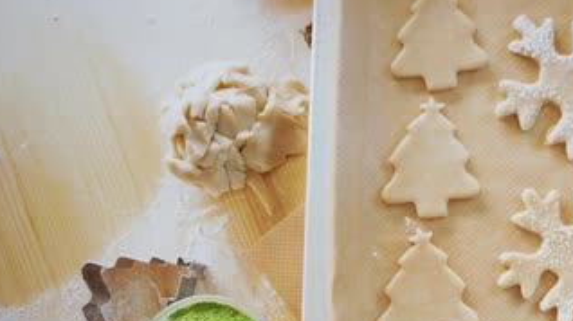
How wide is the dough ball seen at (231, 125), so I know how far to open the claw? approximately 8.7 centimetres
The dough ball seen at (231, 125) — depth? approximately 71.1 centimetres
